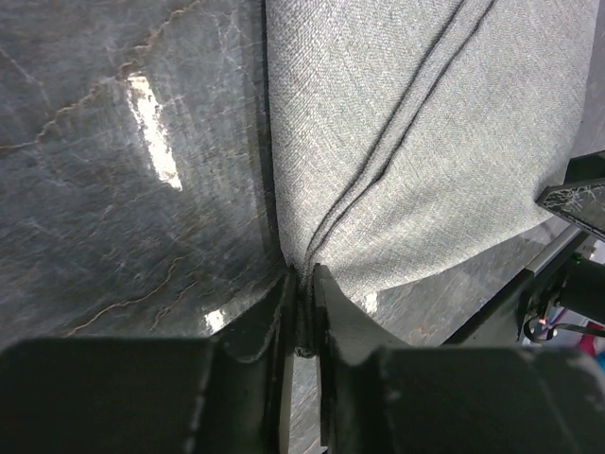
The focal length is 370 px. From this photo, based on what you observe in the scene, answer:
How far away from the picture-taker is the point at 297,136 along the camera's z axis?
12.4cm

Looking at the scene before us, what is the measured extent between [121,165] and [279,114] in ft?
0.162

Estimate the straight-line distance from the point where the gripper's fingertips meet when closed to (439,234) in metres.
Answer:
0.078

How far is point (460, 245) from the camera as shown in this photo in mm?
195

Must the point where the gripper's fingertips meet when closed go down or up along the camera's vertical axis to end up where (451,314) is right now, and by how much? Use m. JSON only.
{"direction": "down", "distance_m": 0.046}

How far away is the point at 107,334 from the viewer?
0.112 meters

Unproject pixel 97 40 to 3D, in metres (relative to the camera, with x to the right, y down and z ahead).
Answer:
(-0.049, -0.044, 0.086)

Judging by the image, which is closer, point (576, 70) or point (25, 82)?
point (25, 82)

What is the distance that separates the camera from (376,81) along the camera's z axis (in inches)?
5.57

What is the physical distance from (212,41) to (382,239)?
0.341 ft

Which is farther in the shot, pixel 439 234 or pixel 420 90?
pixel 439 234

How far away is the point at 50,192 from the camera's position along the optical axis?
9.0 cm

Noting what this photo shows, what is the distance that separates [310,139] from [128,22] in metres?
0.063

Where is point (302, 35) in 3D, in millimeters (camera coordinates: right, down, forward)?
(-2, -59, 113)

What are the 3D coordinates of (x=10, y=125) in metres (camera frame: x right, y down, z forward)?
(-0.066, -0.023, 0.081)

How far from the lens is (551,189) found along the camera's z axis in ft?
0.735

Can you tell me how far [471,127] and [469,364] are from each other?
178 millimetres

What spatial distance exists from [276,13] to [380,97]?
0.180ft

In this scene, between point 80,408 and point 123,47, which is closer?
point 80,408

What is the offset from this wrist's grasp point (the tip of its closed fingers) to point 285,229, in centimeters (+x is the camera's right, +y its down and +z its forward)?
(-0.7, -1.8, -1.3)

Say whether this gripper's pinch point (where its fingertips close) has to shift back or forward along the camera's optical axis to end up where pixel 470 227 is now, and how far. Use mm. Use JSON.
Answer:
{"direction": "forward", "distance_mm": 49}

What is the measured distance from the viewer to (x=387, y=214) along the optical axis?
0.163 meters

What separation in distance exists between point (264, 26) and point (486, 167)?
14.4cm

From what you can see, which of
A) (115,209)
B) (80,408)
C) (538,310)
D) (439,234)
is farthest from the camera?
(538,310)

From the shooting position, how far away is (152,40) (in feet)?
0.306

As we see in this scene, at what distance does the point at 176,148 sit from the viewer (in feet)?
0.350

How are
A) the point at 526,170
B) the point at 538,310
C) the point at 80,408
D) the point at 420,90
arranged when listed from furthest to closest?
the point at 538,310, the point at 526,170, the point at 420,90, the point at 80,408
